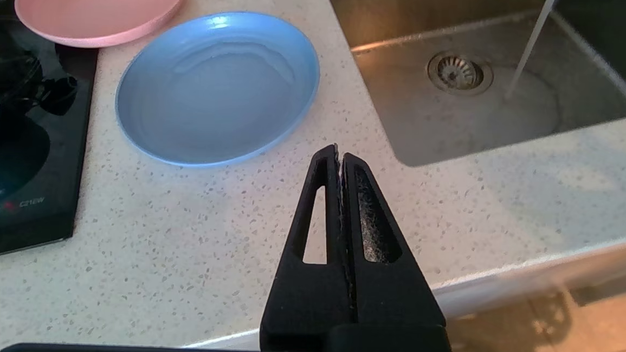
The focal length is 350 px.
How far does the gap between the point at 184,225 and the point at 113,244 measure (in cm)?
6.1

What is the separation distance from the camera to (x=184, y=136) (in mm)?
337

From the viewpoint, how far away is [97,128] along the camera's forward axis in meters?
0.355

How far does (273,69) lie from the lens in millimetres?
380

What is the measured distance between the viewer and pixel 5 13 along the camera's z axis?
45.8 cm

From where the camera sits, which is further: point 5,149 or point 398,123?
point 398,123

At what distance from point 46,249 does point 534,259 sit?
0.395 m

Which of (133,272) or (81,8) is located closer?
(133,272)

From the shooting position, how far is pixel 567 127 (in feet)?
1.970

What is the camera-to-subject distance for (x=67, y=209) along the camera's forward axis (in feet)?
0.995

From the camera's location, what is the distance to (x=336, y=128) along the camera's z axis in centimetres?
34.1

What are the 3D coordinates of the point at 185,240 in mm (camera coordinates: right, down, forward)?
(-107, 53, 290)

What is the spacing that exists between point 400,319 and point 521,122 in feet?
2.134

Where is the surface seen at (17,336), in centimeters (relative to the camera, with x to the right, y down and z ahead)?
(-22.3, 12.1, 25.7)

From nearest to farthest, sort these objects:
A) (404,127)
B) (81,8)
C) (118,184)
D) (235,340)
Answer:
(235,340)
(118,184)
(81,8)
(404,127)

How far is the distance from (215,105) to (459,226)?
25.7 centimetres

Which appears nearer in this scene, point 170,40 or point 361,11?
point 170,40

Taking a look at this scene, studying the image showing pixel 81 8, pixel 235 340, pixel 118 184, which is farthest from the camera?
pixel 81 8

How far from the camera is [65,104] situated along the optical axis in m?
0.366

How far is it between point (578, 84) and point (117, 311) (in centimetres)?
77.6

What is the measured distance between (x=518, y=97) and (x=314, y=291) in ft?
2.274

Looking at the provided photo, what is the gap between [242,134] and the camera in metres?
0.340

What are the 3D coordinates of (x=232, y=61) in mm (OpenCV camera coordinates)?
(-90, -128, 389)
